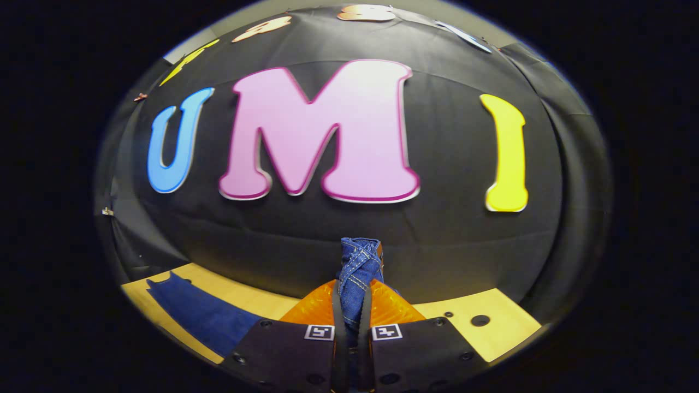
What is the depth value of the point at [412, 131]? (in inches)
11.8 in
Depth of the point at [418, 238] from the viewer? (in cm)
35.9 cm
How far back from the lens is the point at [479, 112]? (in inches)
11.0 in
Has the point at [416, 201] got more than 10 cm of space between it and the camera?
yes
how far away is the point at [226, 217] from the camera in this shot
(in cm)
37.8 cm
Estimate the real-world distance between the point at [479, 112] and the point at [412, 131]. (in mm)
208 mm
